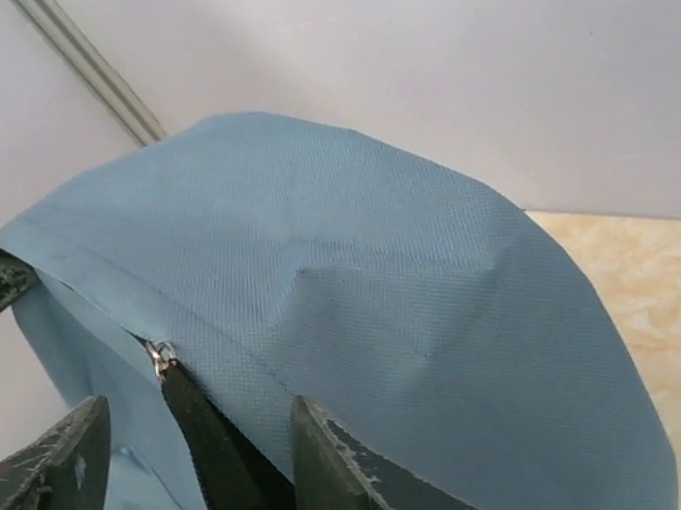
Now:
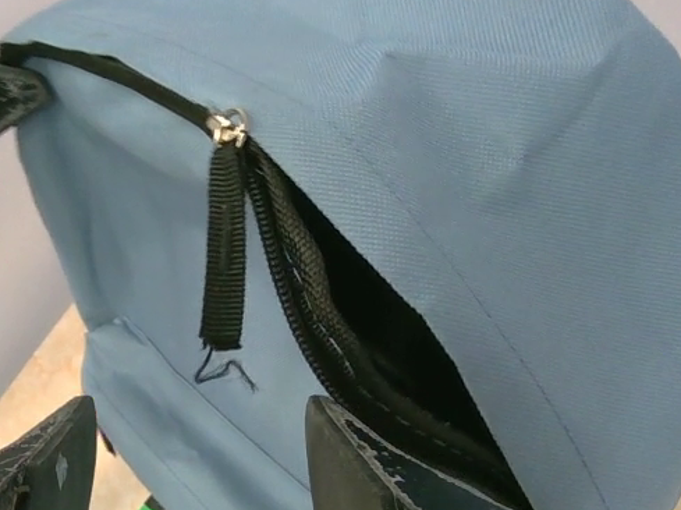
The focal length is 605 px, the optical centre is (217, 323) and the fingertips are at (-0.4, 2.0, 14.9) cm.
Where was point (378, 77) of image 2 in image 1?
[291, 296]
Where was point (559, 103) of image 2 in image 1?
[459, 306]
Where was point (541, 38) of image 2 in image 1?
[438, 246]
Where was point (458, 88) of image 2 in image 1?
[367, 298]
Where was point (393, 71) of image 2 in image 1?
[306, 288]
